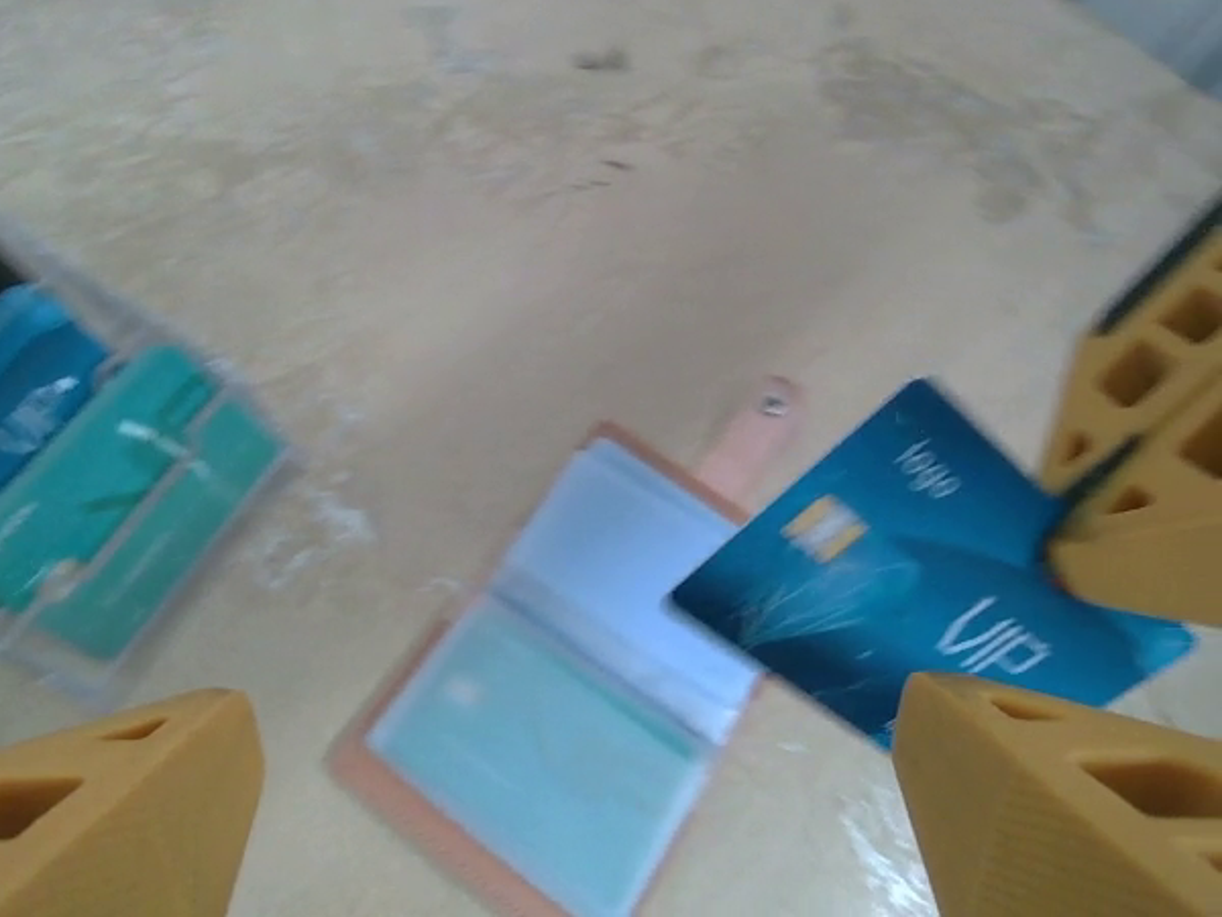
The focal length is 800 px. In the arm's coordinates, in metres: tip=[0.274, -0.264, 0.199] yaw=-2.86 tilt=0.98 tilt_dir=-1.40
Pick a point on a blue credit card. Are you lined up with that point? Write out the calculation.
Blue credit card: at (893, 565)
Where the gripper would land, going straight down: (478, 808)
Error right in the image ≈ 0.056 m
Error up in the image ≈ 0.027 m
Image right, in the arm's axes = (cos(yaw), sin(yaw)) = (cos(-2.86), sin(-2.86)) = (-0.961, -0.278)
Image up, in the arm's axes = (-sin(yaw), cos(yaw)) = (0.278, -0.961)
Move = error right · image right + error up · image up = 0.056 · (-0.961, -0.278) + 0.027 · (0.278, -0.961) = (-0.046, -0.042) m
Target = tip + move = (0.274, -0.264) + (-0.046, -0.042) = (0.228, -0.306) m
Length of the move = √((-0.046)² + (-0.042)²) = 0.062 m
Lined up (within 0.02 m)? 0.062 ≥ 0.02, so no
